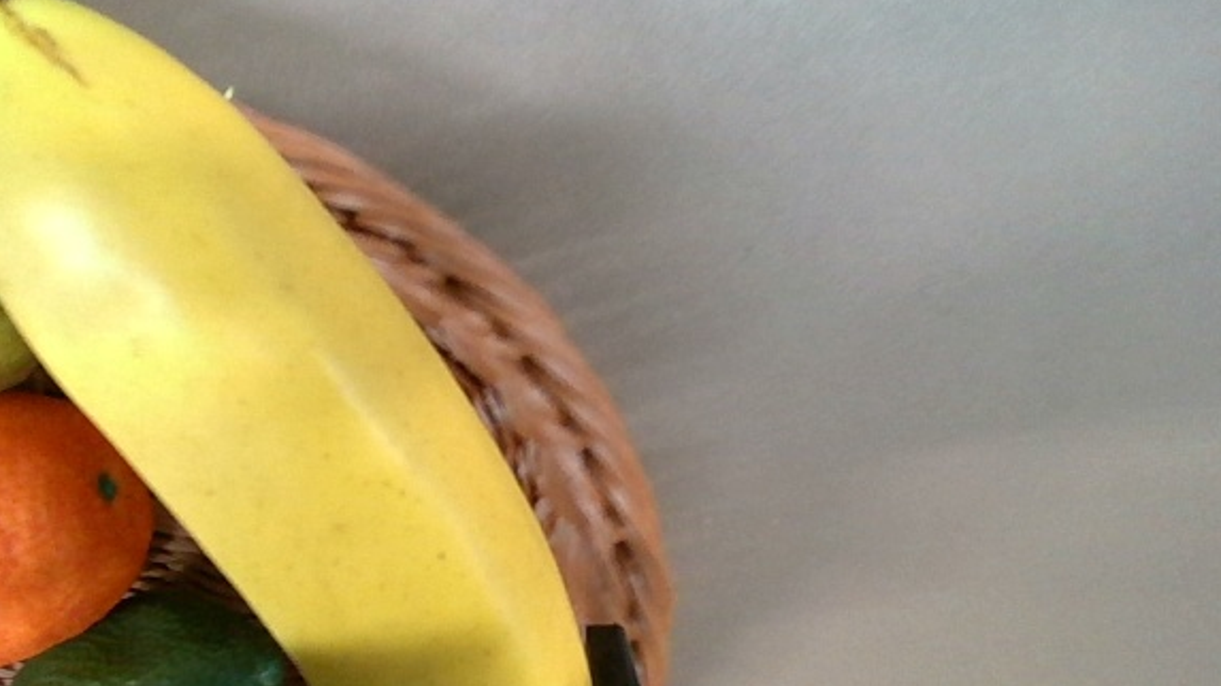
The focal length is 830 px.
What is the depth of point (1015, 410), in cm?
23.8
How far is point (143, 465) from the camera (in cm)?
9.0
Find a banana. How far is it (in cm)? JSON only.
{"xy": [169, 267], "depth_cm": 8.1}
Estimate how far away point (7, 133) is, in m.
0.08
